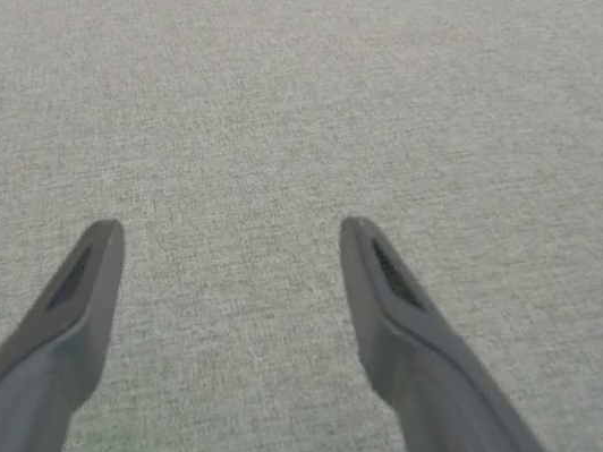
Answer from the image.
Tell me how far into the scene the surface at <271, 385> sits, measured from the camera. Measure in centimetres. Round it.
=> Depth: 13cm.
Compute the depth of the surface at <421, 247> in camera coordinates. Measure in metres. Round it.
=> Maybe 0.16m.
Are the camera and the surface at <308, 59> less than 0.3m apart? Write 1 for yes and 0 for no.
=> 1
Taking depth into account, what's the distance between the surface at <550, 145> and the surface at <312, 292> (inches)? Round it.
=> Somewhere around 4in.
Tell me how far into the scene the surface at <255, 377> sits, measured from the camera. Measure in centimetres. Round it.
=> About 13cm from the camera.
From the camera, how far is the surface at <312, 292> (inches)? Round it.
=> I'd estimate 6in.
